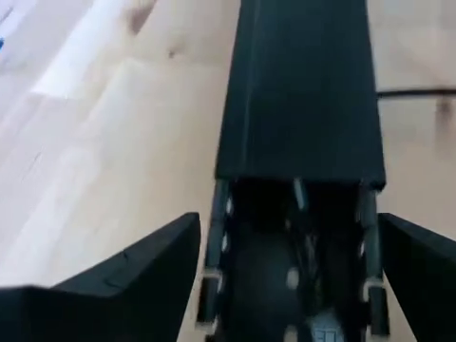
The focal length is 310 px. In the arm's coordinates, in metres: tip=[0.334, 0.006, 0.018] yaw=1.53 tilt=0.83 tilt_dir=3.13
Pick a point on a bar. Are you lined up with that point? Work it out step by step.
Bar: at (298, 142)
Spot straight below the gripper: (291, 228)
Offset right in the picture ≈ 0.001 m
Offset up in the picture ≈ 0.018 m
Picture right, in the arm's axes = (cos(yaw), sin(yaw)) = (cos(1.53), sin(1.53)) = (0.041, 0.999)
Picture up, in the arm's axes = (-sin(yaw), cos(yaw)) = (-0.999, 0.041)
Move = offset right × picture right + offset up × picture up = 0.001 × (0.041, 0.999) + 0.018 × (-0.999, 0.041) = (-0.018, 0.002) m
Target = tip + move = (0.334, 0.006) + (-0.018, 0.002) = (0.316, 0.008) m
Length of the move = √((-0.018)² + 0.002²) = 0.018 m
Lined up (within 0.02 m)? 0.018 < 0.02, so yes
